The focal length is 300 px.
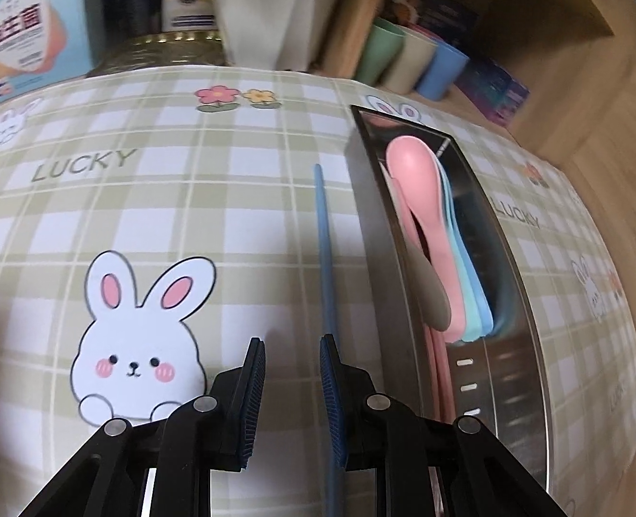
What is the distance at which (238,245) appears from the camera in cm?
16.0

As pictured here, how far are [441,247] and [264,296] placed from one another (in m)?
0.11

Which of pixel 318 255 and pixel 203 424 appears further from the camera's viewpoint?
pixel 318 255

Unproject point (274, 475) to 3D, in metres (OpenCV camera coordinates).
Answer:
(-0.017, 0.095, 0.104)

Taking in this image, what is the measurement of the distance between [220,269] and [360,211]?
9.5cm

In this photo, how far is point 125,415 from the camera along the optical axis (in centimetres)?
9.8

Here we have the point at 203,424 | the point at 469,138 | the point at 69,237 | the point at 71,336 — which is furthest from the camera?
the point at 469,138

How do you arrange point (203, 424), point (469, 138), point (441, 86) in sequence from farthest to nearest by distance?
point (441, 86), point (469, 138), point (203, 424)

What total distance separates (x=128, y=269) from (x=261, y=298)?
74 mm

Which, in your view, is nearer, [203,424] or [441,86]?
[203,424]

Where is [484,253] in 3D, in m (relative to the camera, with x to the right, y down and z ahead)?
(0.114, -0.005, 0.180)

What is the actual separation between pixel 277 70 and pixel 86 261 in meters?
0.32

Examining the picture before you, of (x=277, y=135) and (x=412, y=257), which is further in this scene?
(x=277, y=135)

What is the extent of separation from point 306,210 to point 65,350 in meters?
0.16

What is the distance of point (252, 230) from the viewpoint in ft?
0.55

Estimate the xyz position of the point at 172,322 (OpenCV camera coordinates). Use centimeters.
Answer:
(-7.0, 3.0, 12.8)

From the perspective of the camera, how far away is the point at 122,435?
0.05 m

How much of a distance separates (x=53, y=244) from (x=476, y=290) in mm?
262

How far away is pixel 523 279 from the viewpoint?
0.22 meters

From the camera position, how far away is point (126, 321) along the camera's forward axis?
121mm

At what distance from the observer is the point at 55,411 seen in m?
0.09

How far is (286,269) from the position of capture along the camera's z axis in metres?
0.16

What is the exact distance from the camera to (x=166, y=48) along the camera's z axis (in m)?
0.35
